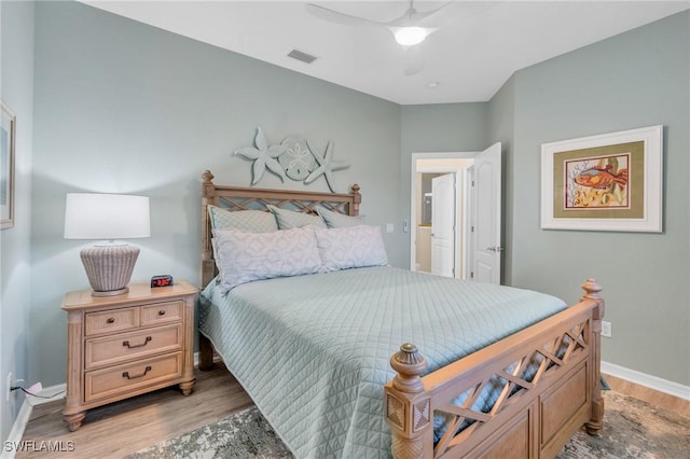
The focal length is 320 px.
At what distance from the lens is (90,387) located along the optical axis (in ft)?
5.97

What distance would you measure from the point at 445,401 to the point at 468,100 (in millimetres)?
3770

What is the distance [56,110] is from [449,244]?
5.37m

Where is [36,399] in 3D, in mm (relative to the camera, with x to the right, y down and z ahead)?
(-1933, 1063, 2008)

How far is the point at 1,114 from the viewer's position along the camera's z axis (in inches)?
58.1

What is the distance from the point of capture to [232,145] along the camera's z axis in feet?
9.20

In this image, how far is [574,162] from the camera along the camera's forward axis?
2.77m

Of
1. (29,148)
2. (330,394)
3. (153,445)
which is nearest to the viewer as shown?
(330,394)

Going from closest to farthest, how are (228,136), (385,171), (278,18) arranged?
1. (278,18)
2. (228,136)
3. (385,171)

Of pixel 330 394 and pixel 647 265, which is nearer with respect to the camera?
pixel 330 394

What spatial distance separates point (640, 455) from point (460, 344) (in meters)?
1.37

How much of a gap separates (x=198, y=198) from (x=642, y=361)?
144 inches

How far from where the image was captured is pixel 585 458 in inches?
62.5

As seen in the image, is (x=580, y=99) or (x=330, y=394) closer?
(x=330, y=394)

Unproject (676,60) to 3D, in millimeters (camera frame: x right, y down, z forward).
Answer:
(2323, -1182, 2248)

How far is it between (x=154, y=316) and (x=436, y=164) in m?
4.48

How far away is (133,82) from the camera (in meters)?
2.34

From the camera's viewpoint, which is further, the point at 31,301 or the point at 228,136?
the point at 228,136

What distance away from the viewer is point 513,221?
127 inches

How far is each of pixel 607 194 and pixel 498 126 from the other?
136 cm

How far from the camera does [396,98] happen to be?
3.86 meters

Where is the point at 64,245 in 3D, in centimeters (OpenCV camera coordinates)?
(-186, 10, 212)

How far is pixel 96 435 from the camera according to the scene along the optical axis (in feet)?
5.72
